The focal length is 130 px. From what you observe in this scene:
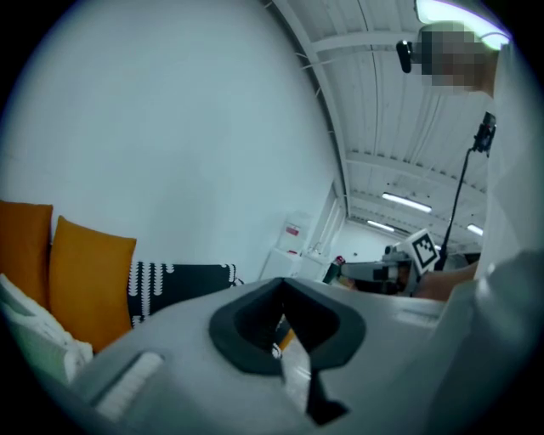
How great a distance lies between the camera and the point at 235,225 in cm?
111.0

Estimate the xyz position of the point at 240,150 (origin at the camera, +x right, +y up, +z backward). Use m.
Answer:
(-0.266, 0.505, -0.900)

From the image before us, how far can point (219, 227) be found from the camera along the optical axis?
98.1cm

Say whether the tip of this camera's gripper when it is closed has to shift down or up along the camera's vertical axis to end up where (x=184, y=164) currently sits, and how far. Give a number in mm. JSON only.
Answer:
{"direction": "up", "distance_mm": 364}

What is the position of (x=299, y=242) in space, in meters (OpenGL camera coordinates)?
(0.295, -0.312, -1.507)

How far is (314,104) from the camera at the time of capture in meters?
1.392

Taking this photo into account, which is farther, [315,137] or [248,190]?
[315,137]

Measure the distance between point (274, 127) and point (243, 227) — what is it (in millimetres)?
1000

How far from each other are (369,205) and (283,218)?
4151 mm

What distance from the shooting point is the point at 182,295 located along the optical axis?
71.4cm

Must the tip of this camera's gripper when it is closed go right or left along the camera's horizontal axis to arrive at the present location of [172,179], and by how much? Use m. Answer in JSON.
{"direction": "left", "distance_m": 0.598}

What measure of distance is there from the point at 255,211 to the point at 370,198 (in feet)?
13.940

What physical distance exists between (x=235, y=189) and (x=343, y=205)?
471.1cm

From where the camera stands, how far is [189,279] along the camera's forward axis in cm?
79.1

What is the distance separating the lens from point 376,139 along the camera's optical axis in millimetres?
1749

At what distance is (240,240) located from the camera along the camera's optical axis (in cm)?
120.7

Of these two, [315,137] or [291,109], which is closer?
[291,109]

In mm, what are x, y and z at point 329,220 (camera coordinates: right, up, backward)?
(1690, -119, -3815)

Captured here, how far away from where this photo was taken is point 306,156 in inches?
64.57

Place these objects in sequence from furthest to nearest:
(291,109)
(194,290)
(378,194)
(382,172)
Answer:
1. (378,194)
2. (382,172)
3. (291,109)
4. (194,290)

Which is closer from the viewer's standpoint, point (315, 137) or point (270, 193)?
point (270, 193)

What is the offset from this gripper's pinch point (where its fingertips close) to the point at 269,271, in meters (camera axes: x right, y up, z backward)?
(-0.069, -0.604, -1.354)

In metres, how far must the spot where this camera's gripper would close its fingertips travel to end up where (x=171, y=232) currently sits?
0.883

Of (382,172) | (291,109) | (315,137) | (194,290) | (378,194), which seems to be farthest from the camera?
(378,194)

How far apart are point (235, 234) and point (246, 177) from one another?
0.514m

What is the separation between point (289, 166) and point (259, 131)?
57.4 cm

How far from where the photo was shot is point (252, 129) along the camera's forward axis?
35.87 inches
